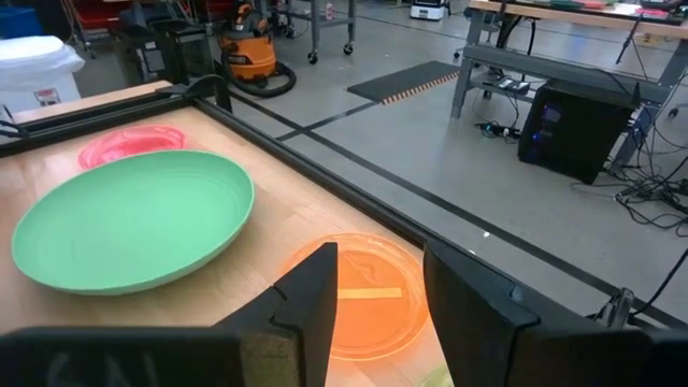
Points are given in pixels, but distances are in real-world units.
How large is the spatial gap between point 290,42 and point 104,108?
379.3 cm

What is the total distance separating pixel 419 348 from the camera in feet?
1.035

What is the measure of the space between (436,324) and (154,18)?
11.048ft

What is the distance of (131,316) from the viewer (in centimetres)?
33.0

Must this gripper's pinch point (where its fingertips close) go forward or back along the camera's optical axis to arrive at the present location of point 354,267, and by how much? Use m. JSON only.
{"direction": "forward", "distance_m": 0.281}

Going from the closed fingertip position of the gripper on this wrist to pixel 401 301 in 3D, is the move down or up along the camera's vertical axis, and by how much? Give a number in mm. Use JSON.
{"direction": "down", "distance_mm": 90}

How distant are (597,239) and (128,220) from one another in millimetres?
2008

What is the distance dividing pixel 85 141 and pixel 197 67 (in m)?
2.363

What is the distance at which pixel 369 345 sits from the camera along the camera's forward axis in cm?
31.6

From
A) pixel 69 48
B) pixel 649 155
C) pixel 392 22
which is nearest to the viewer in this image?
pixel 69 48

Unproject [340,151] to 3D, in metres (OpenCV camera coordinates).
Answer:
(-0.030, -0.282, 2.222)

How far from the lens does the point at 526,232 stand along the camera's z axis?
5.667ft

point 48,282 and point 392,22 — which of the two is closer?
point 48,282

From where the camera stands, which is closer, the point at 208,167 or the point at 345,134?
the point at 208,167

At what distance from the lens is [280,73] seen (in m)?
3.218

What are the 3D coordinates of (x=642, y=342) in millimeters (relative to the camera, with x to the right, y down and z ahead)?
(31, 15, 36)

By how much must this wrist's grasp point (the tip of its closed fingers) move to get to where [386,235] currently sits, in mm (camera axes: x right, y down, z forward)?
(41, 32, 324)

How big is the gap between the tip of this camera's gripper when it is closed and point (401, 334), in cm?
24.7

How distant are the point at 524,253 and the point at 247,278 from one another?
1.572 meters

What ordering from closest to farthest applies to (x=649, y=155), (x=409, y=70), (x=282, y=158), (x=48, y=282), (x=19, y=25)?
(x=48, y=282)
(x=282, y=158)
(x=649, y=155)
(x=19, y=25)
(x=409, y=70)

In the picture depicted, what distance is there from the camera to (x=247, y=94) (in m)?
2.862

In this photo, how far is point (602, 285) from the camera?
1490 mm

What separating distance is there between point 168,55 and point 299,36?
2.148m

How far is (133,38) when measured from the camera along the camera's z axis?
236.0 cm

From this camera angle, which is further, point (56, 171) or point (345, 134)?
point (345, 134)

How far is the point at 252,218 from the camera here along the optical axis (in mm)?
449

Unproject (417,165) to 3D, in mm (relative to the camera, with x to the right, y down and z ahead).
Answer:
(448, -187, 2152)
